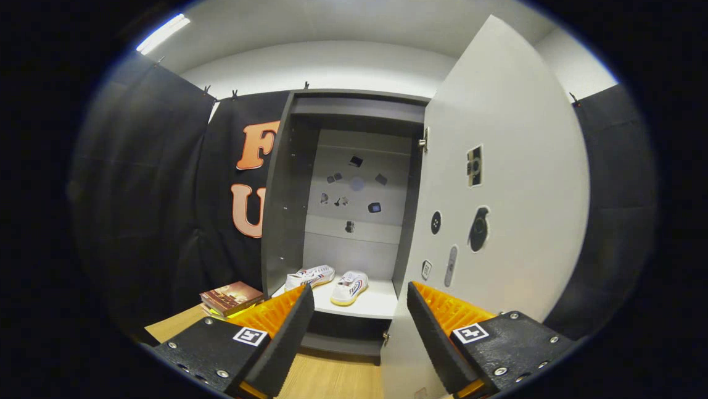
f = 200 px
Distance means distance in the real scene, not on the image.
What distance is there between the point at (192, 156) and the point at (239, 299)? 38.4 inches
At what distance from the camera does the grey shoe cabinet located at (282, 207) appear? 20.2 inches
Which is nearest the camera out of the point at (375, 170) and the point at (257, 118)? the point at (375, 170)
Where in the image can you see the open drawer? not in view
